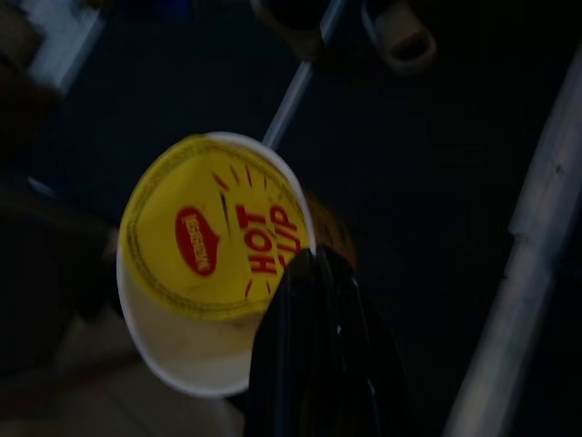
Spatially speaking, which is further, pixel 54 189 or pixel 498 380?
pixel 54 189

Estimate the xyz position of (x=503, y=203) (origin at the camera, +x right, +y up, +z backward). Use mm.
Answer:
(288, 17, -517)

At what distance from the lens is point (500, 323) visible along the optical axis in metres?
0.476

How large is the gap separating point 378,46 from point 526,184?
35.4 cm

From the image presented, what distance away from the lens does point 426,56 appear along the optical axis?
0.635 meters

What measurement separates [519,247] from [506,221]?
38 mm

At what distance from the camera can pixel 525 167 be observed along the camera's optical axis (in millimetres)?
520

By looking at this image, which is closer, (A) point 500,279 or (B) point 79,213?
(A) point 500,279

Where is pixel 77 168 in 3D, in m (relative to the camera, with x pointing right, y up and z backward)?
(-0.554, 0.118, -0.935)

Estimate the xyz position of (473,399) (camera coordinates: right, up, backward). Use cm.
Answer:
(22.4, -23.3, -46.8)

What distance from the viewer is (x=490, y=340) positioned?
0.475 meters

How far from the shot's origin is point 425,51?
0.642 metres

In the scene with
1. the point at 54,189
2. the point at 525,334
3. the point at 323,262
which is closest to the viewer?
the point at 323,262

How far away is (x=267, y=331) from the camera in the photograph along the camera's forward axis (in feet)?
0.260

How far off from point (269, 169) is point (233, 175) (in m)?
0.015

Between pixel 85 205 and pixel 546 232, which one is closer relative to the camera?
pixel 546 232

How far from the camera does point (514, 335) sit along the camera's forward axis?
1.539 feet

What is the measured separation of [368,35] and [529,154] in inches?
14.85

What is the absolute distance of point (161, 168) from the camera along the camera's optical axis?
0.139 metres

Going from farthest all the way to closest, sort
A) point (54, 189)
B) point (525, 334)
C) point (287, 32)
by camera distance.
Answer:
point (54, 189) > point (287, 32) > point (525, 334)

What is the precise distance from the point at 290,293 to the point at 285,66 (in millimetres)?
755

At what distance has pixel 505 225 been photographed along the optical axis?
508mm

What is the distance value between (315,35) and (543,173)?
44.2cm
